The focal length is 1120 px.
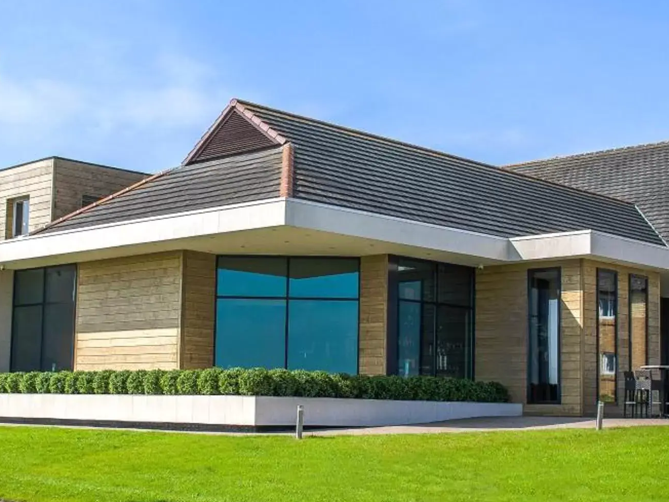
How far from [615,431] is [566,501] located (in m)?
6.02

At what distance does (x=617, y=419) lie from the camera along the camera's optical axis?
84.1ft

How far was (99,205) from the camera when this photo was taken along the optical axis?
99.8 ft

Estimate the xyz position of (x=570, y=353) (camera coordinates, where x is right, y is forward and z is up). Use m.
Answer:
(5.53, 26.59, -2.41)

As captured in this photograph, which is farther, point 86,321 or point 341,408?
point 86,321

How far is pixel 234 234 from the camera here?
79.5 feet

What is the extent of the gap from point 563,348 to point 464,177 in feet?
22.4

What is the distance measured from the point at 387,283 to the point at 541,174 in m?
20.7

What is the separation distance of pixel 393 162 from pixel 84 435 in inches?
448

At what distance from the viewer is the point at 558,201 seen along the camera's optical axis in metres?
34.1

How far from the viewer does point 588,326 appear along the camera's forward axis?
1048 inches

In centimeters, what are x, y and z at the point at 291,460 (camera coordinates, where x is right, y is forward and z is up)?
(-71, 1839, -344)

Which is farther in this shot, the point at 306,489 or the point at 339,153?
the point at 339,153

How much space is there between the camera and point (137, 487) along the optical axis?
16206 mm

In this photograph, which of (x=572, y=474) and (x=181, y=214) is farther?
(x=181, y=214)

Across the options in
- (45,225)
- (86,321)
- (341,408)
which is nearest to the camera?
(341,408)

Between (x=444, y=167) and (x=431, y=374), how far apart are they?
7.14 metres

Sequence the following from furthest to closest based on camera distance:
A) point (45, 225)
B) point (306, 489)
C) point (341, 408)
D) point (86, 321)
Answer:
point (45, 225), point (86, 321), point (341, 408), point (306, 489)

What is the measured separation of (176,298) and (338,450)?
827cm

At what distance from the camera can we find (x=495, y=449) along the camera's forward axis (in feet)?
60.8

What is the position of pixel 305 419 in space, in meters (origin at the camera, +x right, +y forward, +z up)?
(-0.62, 23.84, -3.58)

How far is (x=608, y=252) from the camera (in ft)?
86.6

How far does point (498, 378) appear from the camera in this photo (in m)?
27.7
